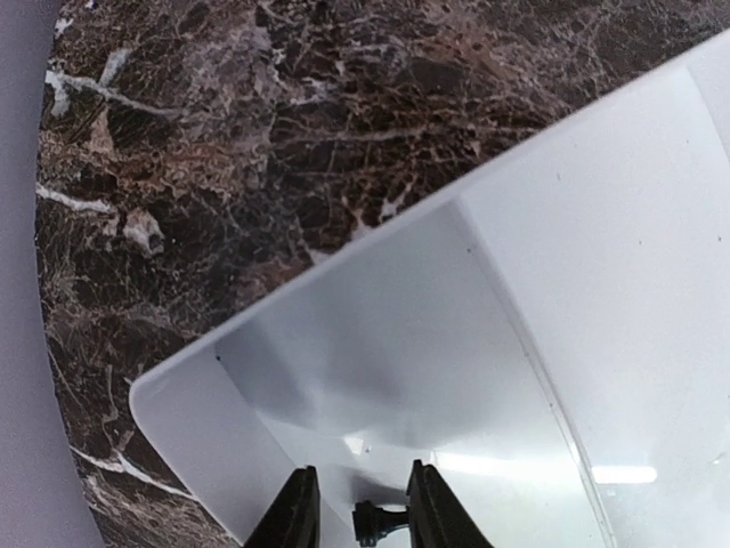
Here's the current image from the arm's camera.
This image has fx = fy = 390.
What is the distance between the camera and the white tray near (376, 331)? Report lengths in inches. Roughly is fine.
Approximately 4 in
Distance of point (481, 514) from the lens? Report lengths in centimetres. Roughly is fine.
Approximately 10 cm
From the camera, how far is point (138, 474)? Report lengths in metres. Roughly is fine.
Approximately 0.13 m
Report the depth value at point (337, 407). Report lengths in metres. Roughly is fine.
Approximately 0.10 m
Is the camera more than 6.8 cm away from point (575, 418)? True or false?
True
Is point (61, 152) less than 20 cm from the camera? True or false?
True
